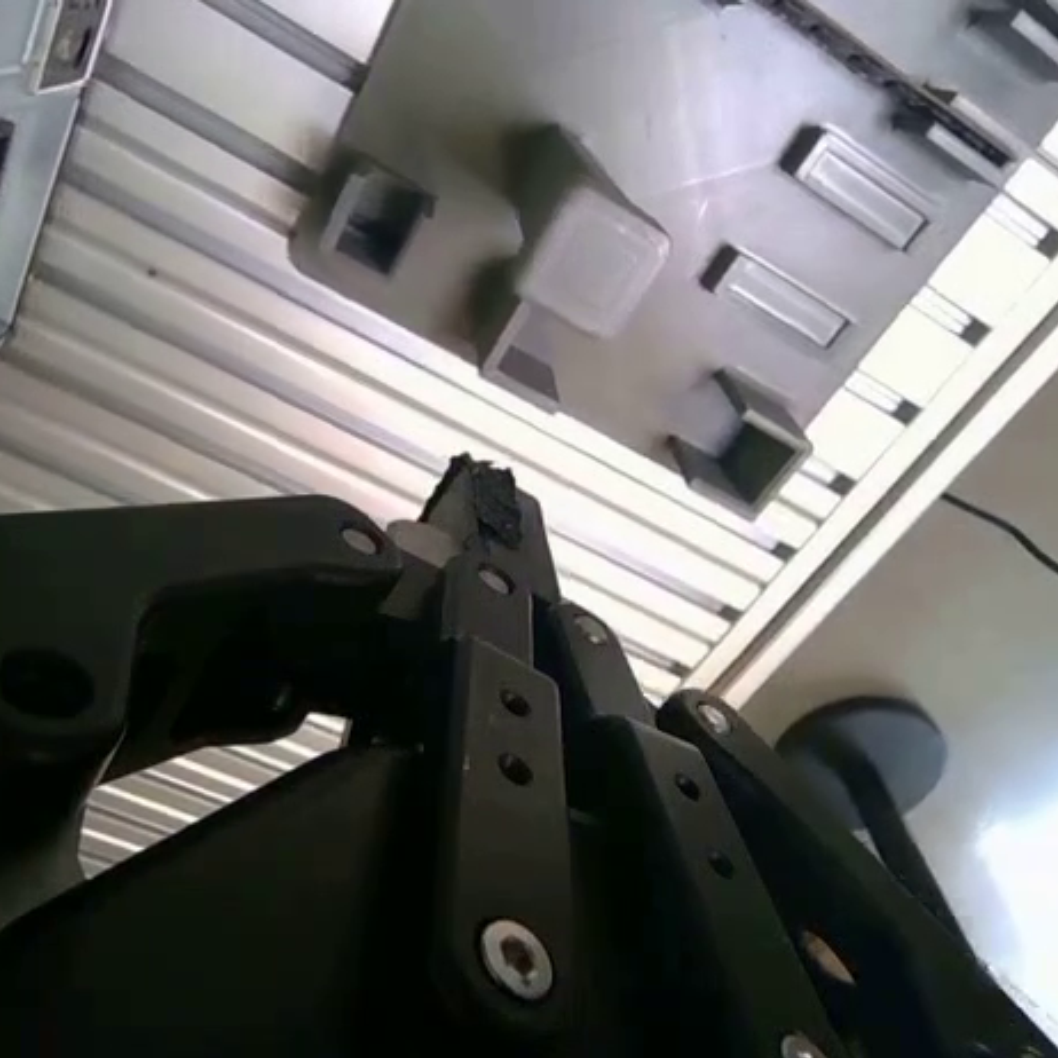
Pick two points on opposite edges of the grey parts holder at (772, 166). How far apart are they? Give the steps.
Real size ≈ 24.7 cm
Edge pixels: (294, 234), (962, 234)
Size in pixels = 962 - 294 = 668 px
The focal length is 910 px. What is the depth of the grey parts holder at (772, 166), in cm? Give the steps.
Distance from the camera = focal length * real size / size in pixels = 910 * 24.7 / 668 = 33.6 cm
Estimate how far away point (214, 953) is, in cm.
6.0
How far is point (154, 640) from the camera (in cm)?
8.5
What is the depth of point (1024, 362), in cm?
36.6
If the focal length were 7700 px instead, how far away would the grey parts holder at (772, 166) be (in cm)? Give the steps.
Distance from the camera = focal length * real size / size in pixels = 7700 * 24.7 / 668 = 284.7 cm
